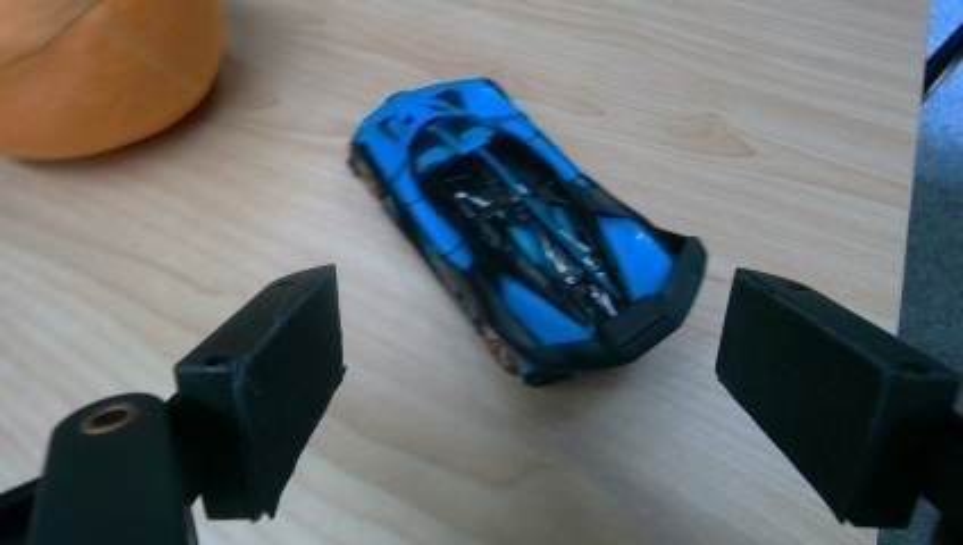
Input: In a left-right flipped copy of this picture, which side would the orange plush toy be on relative to the toy car, left or right?
Output: Right
Input: If the orange plush toy and the toy car were packed in a box in reverse order from how the photo shows them, which side would the toy car be on, left or right?
Output: Left
